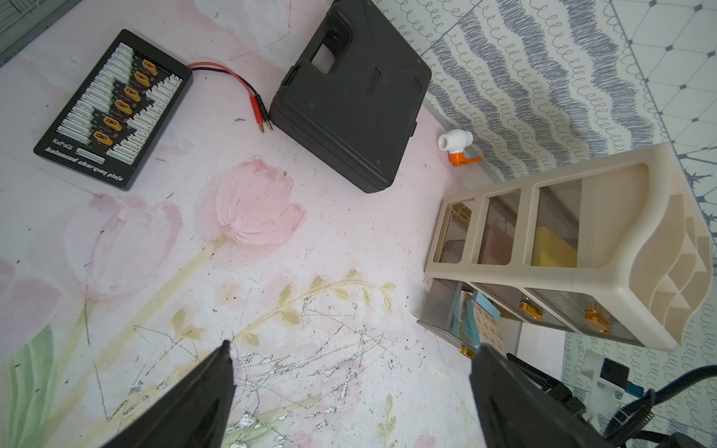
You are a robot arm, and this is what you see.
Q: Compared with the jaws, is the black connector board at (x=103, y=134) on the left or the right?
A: Left.
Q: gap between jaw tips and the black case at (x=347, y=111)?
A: 0.296 m.
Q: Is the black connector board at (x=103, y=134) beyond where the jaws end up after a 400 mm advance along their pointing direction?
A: No.
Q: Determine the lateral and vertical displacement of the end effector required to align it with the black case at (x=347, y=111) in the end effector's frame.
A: 0.008 m left, 0.056 m up.
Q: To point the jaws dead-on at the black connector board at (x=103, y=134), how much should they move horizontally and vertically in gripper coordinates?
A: 0.237 m left, 0.046 m up.
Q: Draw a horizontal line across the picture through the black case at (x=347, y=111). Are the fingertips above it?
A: No.
